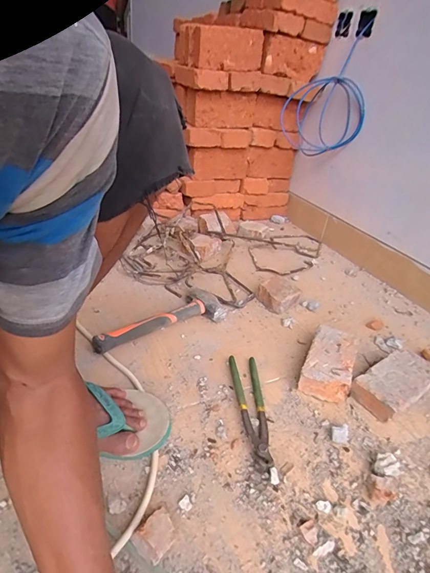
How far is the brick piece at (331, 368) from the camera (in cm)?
69.4
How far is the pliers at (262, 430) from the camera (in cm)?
59.9
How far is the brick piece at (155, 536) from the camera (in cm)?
42.0
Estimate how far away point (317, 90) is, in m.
0.965
